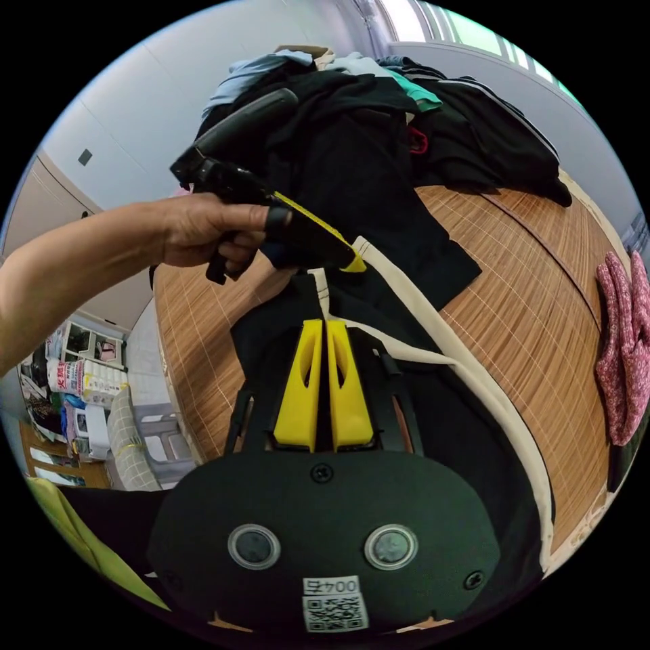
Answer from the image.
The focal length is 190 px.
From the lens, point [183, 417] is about 27 centimetres away.
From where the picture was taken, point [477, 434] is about 16 centimetres away.
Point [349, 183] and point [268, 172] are 14 centimetres apart.
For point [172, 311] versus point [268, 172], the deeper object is point [172, 311].
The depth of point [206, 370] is 28 centimetres.
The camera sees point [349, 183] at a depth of 23 centimetres.
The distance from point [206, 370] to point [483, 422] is 41 centimetres.
